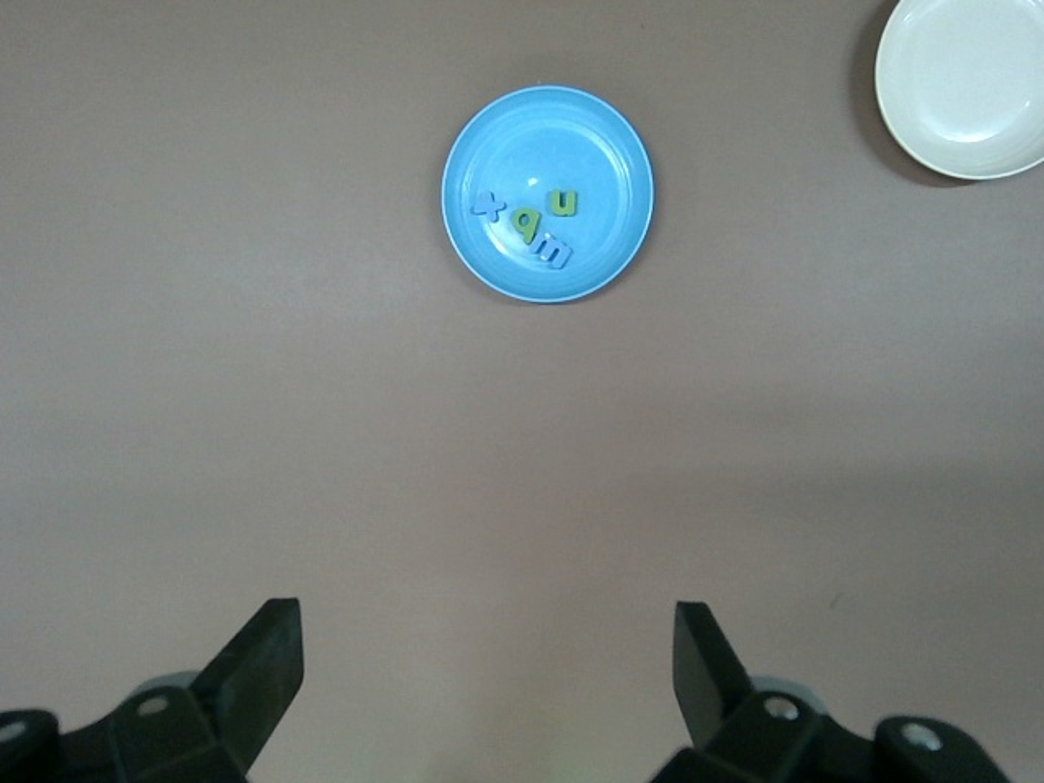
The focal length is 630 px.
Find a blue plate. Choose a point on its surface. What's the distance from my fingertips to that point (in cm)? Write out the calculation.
Where the fingertips would meet: pixel (487, 637), depth ≈ 16.4 cm
Blue plate: pixel (548, 172), depth ≈ 60.7 cm
Forward = object depth - fingertip depth = 60.7 - 16.4 = 44.3 cm
Right of the fingertips ≈ 3.1 cm
Down from the fingertips ≈ -28.0 cm
Distance = √(forward² + right² + down²) = √(44.3² + 3.1² + (-28.0)²) = 52.5 cm
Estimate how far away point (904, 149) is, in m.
0.596
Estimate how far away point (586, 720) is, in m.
0.682
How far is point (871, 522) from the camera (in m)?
0.642
